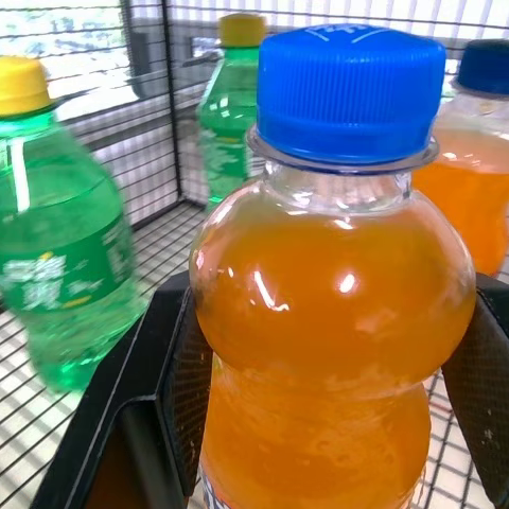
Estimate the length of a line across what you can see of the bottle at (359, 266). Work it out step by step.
Real size ≈ 5.0 cm
Opposite edges: (190, 266), (471, 266)
Apparent size = 471 − 190 = 281 px
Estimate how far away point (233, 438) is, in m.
0.09
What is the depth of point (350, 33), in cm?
6.4
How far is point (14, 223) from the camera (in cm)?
15.8
